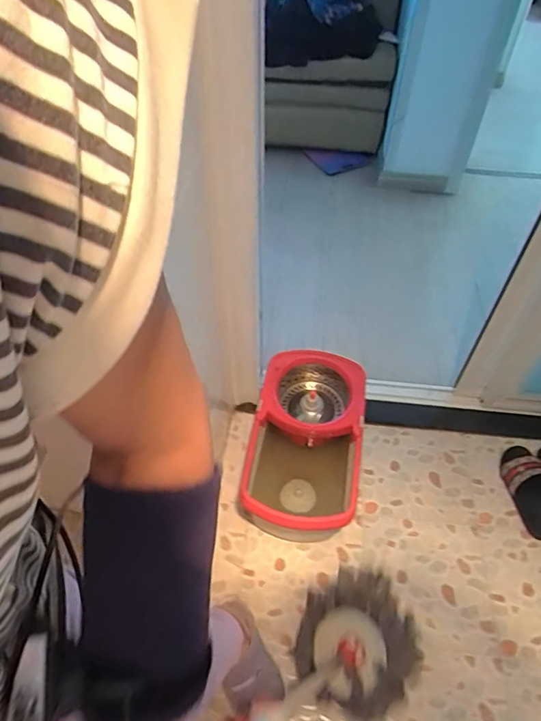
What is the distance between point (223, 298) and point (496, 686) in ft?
3.357

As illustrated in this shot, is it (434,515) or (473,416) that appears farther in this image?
(473,416)

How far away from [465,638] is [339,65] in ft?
7.498

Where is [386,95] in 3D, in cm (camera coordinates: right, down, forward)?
(51.5, -116.9, 218.8)

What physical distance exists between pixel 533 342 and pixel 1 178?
6.082ft

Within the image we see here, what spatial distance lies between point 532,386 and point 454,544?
0.737 metres

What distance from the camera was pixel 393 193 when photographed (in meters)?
2.335

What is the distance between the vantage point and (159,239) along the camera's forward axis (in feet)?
0.587

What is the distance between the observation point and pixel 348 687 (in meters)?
1.051

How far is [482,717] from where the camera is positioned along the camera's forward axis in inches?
40.63

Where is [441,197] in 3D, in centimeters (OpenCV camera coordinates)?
(77.4, -73.7, 224.1)

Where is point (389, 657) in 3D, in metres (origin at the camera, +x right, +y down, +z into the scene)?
(0.262, 0.653, 1.088)

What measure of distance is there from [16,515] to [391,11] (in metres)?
2.441

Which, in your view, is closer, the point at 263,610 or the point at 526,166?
the point at 263,610

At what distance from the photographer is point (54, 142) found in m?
0.129

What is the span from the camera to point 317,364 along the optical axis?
52.64 inches

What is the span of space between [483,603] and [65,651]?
1.133 meters

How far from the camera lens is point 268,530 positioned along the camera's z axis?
1.296 metres

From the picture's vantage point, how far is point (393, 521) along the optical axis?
130.0cm

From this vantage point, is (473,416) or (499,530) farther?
(473,416)

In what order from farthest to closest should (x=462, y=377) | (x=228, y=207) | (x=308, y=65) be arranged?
(x=308, y=65), (x=462, y=377), (x=228, y=207)

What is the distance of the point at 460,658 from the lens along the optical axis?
1.095m

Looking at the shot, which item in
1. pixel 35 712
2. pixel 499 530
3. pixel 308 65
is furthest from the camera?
pixel 308 65
